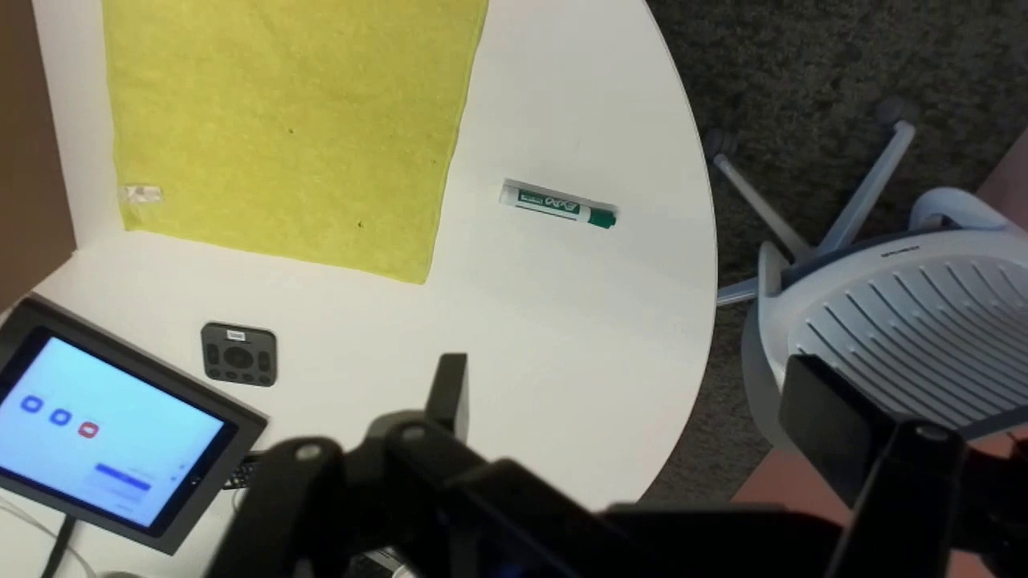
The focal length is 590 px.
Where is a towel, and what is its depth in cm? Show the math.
Location: (280, 137)
Edges: (114, 142), (456, 142)
Size in pixels = 456 - 114 = 342 px
Real size: about 32.7 cm
Depth = focal length * real size / size in pixels = 590 * 32.7 / 342 = 56.4 cm
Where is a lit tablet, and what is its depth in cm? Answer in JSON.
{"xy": [129, 417], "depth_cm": 69.8}
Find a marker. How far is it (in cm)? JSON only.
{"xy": [558, 205], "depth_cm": 58.4}
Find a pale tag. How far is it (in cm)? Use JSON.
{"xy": [144, 193], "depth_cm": 59.1}
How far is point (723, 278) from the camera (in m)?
1.456
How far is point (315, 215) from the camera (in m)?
0.605
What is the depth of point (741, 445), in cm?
179.0
